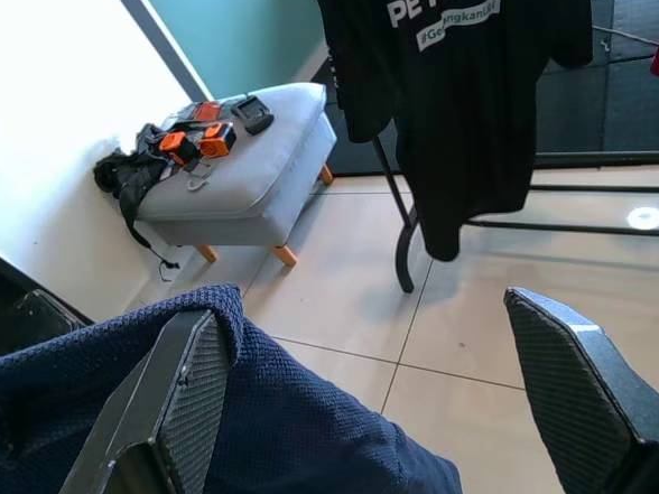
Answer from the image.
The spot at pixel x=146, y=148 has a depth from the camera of one hundred twenty-eight centimetres.
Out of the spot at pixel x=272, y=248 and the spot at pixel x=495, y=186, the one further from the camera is the spot at pixel x=272, y=248.
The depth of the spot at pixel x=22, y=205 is one hundred fifteen centimetres.
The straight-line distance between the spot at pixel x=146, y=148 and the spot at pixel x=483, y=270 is ninety-six centimetres.
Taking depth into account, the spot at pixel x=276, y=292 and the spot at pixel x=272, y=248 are thirteen centimetres apart.
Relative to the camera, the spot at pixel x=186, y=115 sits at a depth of one hundred forty-one centimetres.
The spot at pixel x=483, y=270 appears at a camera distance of one hundred four centimetres.
